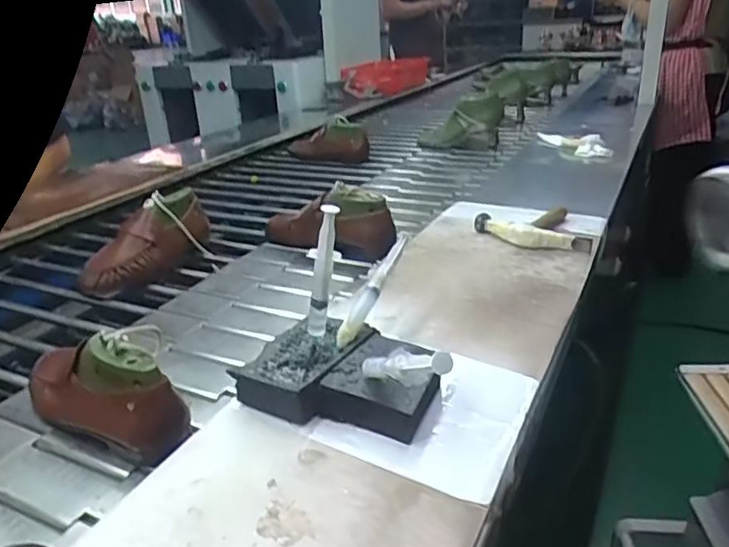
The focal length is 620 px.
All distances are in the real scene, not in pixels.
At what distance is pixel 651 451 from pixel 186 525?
3.741 feet

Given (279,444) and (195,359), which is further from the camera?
(195,359)

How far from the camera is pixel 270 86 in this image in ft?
7.99

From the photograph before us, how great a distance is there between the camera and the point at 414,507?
43.9cm

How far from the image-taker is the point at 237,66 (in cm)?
244.1

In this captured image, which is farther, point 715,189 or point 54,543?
point 715,189

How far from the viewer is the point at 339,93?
2.52m

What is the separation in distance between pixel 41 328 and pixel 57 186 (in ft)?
2.06

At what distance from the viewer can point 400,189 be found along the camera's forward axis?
4.514ft

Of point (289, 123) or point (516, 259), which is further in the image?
point (289, 123)

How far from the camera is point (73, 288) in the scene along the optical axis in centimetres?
93.5

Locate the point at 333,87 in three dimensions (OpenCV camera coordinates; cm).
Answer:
(-12.7, -75.4, 249.5)

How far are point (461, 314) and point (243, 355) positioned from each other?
0.27 m

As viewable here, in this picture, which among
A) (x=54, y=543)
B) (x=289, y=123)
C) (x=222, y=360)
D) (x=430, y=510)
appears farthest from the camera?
(x=289, y=123)

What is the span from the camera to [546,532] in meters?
1.28

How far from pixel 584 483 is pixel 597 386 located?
20.7cm

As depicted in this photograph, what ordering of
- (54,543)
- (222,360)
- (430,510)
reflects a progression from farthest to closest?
(222,360) → (54,543) → (430,510)

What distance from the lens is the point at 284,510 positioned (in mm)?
440

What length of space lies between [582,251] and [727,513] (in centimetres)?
59.7

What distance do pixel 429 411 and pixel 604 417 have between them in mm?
927

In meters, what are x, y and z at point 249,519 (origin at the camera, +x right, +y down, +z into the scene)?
(-0.082, 0.175, 0.436)

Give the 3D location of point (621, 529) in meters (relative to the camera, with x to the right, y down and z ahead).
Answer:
(0.495, 0.495, 1.182)

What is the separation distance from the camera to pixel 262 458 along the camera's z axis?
1.621 ft
